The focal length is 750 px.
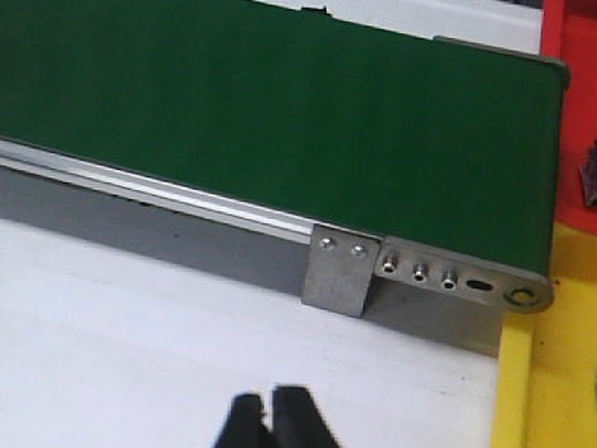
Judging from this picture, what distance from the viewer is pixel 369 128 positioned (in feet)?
1.288

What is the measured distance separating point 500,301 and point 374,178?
8.4 cm

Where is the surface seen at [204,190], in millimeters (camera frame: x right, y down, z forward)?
(-46, -16, 360)

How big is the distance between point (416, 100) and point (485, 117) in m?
0.037

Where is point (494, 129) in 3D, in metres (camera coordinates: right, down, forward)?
(0.102, -0.049, 0.397)

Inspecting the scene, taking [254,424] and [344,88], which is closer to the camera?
[254,424]

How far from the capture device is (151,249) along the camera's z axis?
422 mm

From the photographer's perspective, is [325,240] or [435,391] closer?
[325,240]

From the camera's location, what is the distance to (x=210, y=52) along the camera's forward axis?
42.0cm

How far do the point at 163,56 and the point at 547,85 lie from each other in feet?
0.694

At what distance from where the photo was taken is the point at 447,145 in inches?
15.30

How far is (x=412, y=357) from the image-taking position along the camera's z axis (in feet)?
1.285

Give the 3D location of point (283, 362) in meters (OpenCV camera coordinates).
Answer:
(-0.008, 0.071, 0.384)

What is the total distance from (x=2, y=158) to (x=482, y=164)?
9.55 inches

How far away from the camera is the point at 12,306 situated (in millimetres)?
392

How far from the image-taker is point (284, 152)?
0.378 meters

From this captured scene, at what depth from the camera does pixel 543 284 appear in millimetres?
342

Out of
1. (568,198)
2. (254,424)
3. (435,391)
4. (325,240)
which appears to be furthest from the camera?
(568,198)

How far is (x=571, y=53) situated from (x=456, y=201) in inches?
9.61

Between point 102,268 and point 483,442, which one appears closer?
point 483,442

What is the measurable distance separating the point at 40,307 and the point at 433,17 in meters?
0.354

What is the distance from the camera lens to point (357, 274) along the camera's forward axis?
37.1 centimetres

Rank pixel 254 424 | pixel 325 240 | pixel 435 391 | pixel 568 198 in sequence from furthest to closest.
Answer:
pixel 568 198 > pixel 435 391 > pixel 325 240 > pixel 254 424
